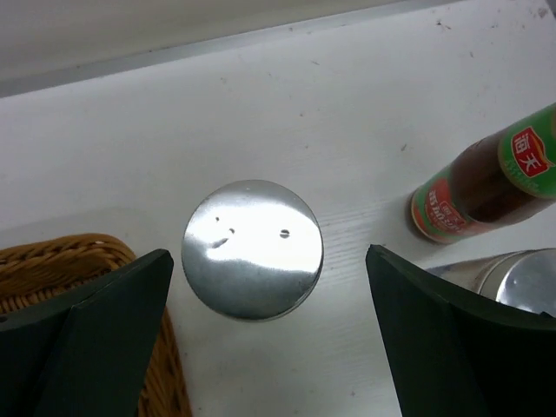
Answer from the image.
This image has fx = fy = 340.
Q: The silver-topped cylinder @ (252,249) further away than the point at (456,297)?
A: Yes
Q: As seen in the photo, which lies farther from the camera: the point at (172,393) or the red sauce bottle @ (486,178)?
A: The point at (172,393)
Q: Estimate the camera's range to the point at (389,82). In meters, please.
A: 0.323 m
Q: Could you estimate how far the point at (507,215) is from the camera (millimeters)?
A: 185 mm
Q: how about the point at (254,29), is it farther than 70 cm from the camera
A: No
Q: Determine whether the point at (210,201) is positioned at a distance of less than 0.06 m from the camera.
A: No
